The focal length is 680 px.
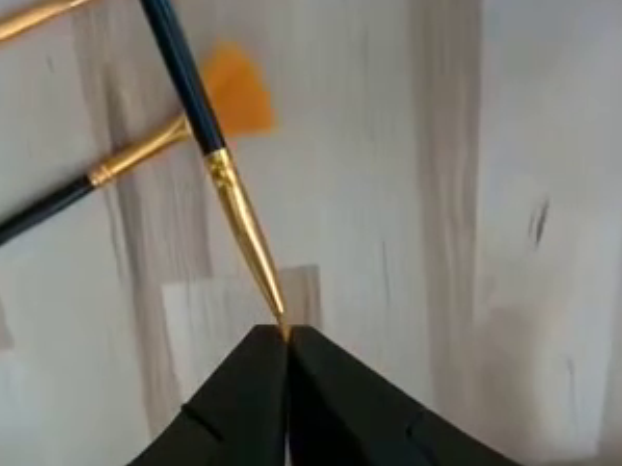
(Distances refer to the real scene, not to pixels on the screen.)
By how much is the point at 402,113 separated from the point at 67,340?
0.11 meters

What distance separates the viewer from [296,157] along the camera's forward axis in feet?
0.57

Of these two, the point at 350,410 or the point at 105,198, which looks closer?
the point at 350,410

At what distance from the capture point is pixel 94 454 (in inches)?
7.74

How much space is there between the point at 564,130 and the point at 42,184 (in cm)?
13.6

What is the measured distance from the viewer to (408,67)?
17.1 centimetres

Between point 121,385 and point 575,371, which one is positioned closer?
point 121,385

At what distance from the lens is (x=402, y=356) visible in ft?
0.67

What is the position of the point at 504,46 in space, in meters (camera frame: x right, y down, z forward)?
(0.047, -0.046, 0.174)

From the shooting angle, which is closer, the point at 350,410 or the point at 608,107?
the point at 350,410

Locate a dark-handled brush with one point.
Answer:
[177,73]

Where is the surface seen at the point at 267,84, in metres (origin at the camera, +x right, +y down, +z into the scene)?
(-0.011, -0.036, 0.166)

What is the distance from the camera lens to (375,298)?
0.637 ft

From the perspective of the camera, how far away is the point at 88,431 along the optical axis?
0.19 meters

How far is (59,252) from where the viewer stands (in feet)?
0.56

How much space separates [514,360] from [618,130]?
0.236 feet

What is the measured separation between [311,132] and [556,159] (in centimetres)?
6.7

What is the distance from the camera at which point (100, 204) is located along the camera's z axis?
17.0cm
